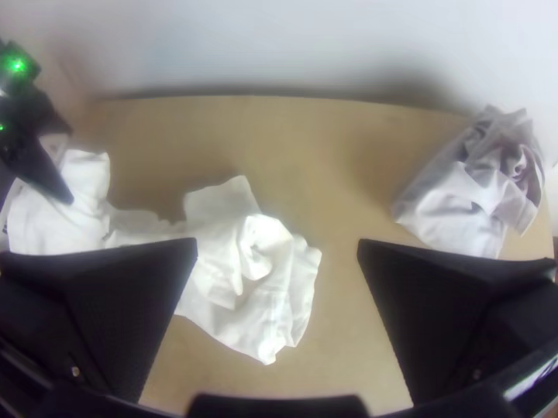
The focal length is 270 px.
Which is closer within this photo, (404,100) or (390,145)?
(390,145)

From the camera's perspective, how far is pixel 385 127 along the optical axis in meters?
0.41

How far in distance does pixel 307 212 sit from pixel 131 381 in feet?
1.09

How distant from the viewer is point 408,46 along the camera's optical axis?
0.41 meters

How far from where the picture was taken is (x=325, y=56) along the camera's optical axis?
503 mm

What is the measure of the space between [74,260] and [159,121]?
1.932ft

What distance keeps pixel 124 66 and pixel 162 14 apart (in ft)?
0.96

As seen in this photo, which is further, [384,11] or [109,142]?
[109,142]

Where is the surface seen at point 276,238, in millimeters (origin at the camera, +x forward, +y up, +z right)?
(280, -31, -3)

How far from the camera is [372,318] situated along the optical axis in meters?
0.30

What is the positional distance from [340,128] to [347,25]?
0.22 metres

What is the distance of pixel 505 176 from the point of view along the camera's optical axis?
242mm

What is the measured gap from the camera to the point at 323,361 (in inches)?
11.26

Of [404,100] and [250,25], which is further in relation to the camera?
[404,100]

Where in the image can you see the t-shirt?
(217, 255)

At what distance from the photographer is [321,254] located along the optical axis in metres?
0.35

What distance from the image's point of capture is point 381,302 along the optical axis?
88 mm

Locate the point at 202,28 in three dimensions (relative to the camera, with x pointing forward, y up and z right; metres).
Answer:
(0.495, 0.414, -0.181)
